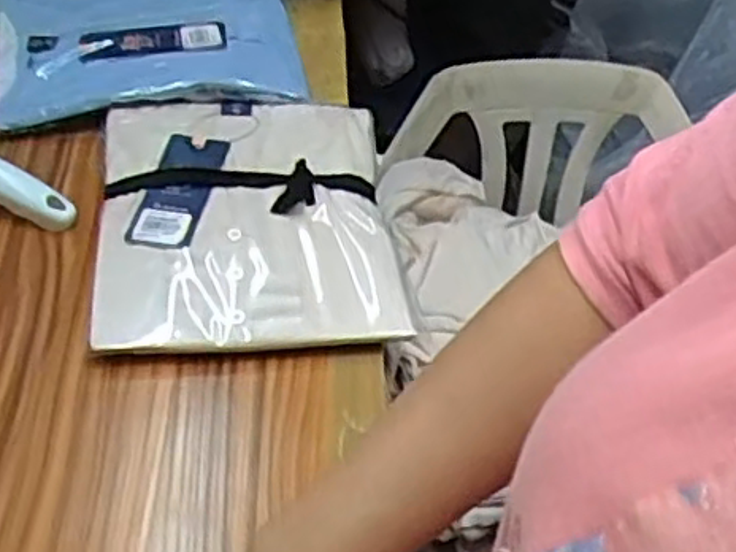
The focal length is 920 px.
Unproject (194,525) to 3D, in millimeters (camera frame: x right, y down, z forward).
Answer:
(-97, 139, 509)

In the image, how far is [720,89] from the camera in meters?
1.32

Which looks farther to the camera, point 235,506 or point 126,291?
point 126,291

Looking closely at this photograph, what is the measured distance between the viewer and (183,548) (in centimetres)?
50.0

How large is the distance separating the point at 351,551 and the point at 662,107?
912mm

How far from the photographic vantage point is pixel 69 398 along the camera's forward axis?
0.56 metres

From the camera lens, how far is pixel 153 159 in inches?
27.36

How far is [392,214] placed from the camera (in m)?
0.96

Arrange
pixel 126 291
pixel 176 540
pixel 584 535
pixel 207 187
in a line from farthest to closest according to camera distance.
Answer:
pixel 207 187
pixel 126 291
pixel 176 540
pixel 584 535

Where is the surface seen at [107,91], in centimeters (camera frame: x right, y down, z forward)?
(-20.7, -14.6, 72.6)

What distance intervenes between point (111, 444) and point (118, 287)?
105 millimetres

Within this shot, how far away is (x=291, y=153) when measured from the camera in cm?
71.0

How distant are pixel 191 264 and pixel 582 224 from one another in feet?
1.02

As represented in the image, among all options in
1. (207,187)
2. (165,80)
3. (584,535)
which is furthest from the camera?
(165,80)

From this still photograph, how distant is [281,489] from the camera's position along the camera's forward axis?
0.53m

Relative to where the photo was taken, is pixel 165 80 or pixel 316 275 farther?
pixel 165 80

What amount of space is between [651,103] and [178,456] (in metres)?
0.81

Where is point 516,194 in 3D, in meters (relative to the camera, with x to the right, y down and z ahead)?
(0.182, -0.100, 1.136)

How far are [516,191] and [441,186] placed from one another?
15.7cm

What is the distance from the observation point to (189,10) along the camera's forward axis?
0.81 metres

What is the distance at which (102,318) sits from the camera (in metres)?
0.57

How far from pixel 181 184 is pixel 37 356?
0.16 m
